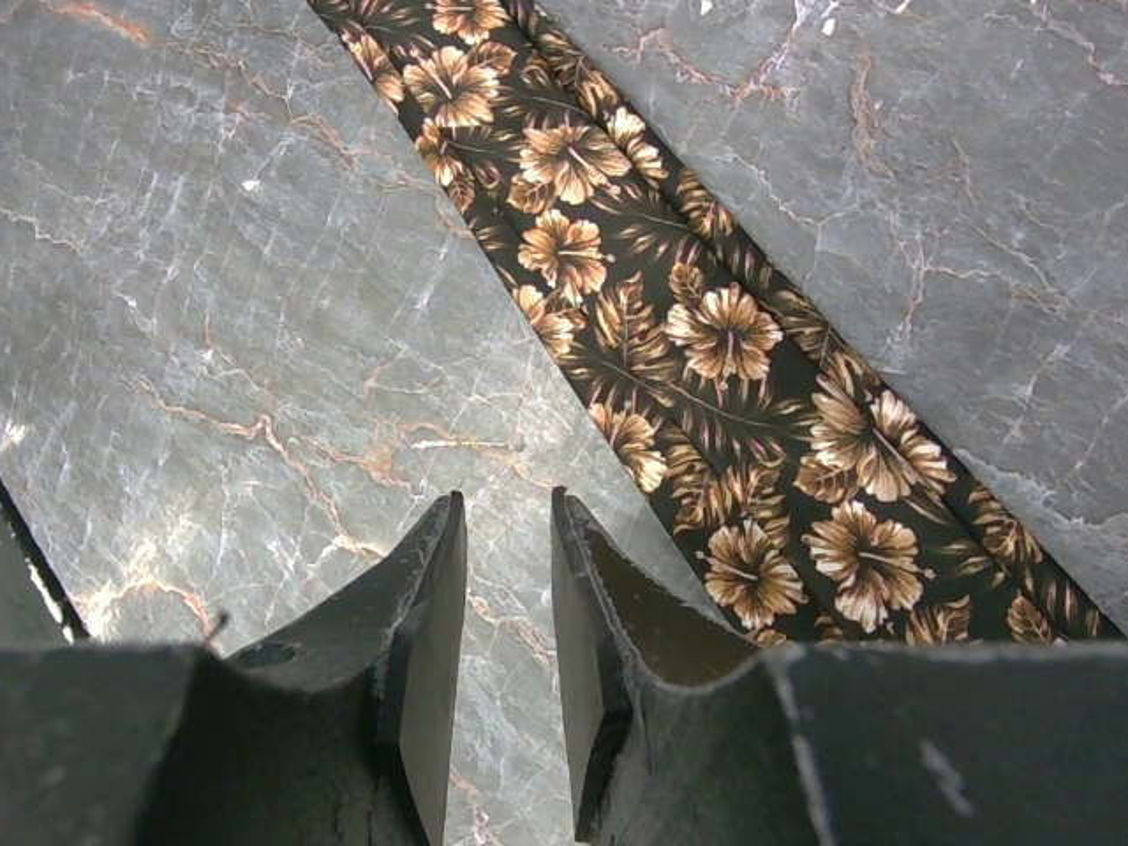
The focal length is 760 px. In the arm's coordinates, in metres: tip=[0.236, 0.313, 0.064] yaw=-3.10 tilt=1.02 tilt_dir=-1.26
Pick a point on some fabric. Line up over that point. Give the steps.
Fabric: at (846, 541)
Where the gripper would land: (591, 504)
Error right in the image ~ 0.062 m
Error up in the image ~ -0.008 m
Image right, in the arm's axes = (cos(yaw), sin(yaw)) = (cos(-3.10), sin(-3.10)) = (-0.999, -0.042)
Image up, in the arm's axes = (-sin(yaw), cos(yaw)) = (0.042, -0.999)
Move = error right * image right + error up * image up = 0.062 * (-0.999, -0.042) + (-0.008) * (0.042, -0.999) = (-0.062, 0.005) m
Target = tip + move = (0.236, 0.313) + (-0.062, 0.005) = (0.174, 0.318) m
Distance to move = sqrt((-0.062)**2 + 0.005**2) = 0.062 m
Already lined up (within 0.02 m)? 0.062 >= 0.02, so no
